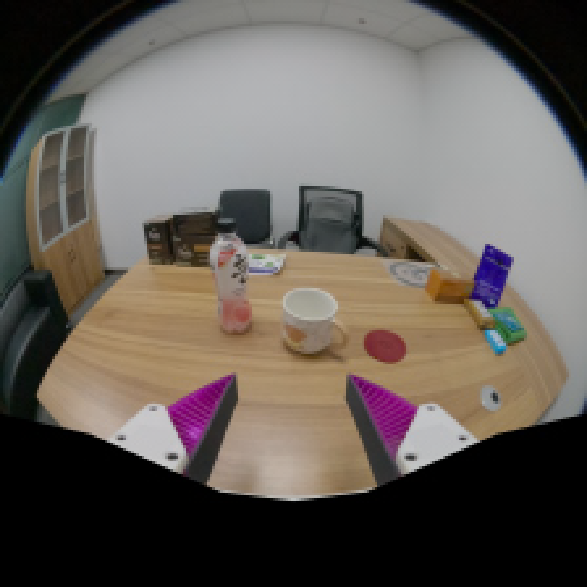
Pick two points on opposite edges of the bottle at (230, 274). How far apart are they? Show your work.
Actual span ≈ 5.1 cm
Edges: (216, 275), (248, 274)
Span in pixels = √((248 - 216)² + (275 - 274)²) = 32 px
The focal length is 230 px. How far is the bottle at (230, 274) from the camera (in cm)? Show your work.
Distance = focal length × actual span / span in pixels = 230 × 5.1 / 32 = 36.7 cm
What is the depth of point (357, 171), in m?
1.578
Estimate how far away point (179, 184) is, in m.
1.584
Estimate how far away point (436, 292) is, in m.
0.544
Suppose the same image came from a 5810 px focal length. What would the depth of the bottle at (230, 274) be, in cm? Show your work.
Distance = focal length × actual span / span in pixels = 5810 × 5.1 / 32 = 926.0 cm
